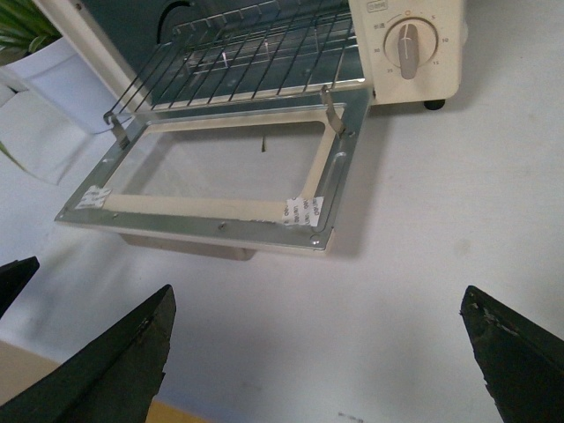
Need the left-right offset of the oven wrt the fingertips. I need it in centimeters.
4.7 centimetres left
What's the along-axis gap between the gripper tips and the oven? I need it in centimeters.
~29.4 centimetres
